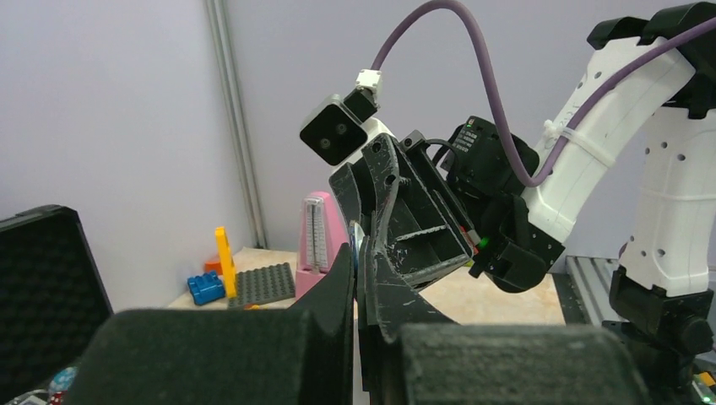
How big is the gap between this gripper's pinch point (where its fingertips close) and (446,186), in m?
0.116

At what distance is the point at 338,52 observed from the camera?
0.758 m

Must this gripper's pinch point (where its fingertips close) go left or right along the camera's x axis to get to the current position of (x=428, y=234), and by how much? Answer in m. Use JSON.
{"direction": "right", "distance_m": 0.038}

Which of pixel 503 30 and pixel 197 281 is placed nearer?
pixel 503 30

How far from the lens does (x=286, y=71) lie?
0.806 meters

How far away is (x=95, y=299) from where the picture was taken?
515mm

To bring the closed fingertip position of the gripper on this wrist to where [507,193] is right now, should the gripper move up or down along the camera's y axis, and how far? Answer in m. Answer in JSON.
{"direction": "up", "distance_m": 0.027}

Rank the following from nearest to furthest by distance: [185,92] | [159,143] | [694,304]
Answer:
[694,304] < [159,143] < [185,92]

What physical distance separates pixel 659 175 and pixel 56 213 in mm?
699

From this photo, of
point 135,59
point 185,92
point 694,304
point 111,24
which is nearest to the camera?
point 694,304

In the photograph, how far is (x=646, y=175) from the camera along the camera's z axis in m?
0.380

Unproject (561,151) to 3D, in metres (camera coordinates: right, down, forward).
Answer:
(0.172, -0.044, 0.315)

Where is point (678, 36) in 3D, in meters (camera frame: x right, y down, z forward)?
(0.239, -0.126, 0.274)

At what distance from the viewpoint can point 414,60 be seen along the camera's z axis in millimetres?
719

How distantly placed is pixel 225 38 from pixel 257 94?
134 mm

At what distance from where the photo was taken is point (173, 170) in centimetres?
71.8

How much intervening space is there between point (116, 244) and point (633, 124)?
728mm

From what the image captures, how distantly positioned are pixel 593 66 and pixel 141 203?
70.2 cm

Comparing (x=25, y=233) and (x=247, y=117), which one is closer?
(x=25, y=233)

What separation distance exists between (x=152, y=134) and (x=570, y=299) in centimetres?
80.9

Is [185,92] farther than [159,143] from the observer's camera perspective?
Yes

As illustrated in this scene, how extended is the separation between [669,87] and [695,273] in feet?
0.689

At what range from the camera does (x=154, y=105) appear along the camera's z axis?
668 mm

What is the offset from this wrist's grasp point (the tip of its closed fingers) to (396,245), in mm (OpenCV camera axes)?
(18, 4, 48)

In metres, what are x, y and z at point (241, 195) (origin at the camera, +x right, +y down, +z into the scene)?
(-0.308, -0.018, 0.920)

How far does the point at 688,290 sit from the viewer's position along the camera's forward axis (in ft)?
1.244

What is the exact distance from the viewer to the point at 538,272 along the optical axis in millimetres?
313
